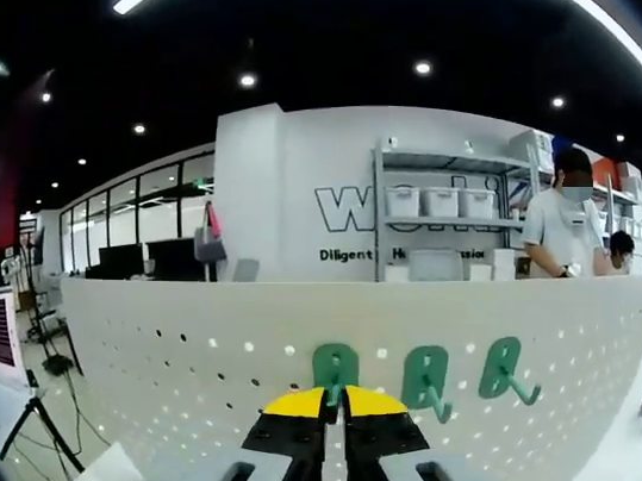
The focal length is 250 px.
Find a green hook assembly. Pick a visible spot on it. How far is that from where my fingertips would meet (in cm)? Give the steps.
Where the fingertips would meet: pixel (356, 373), depth ≈ 12.8 cm
Green hook assembly: pixel (335, 367), depth ≈ 13.3 cm
Forward = object depth − fingertip depth = 13.3 − 12.8 = 0.5 cm
Right of the fingertips ≈ -1.1 cm
Down from the fingertips ≈ -0.2 cm
Straight-line distance = √(forward² + right² + down²) = √(0.5² + (-1.1)² + (-0.2)²) = 1.2 cm
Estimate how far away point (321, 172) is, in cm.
245.3
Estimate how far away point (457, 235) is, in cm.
238.5
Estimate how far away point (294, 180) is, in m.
2.49
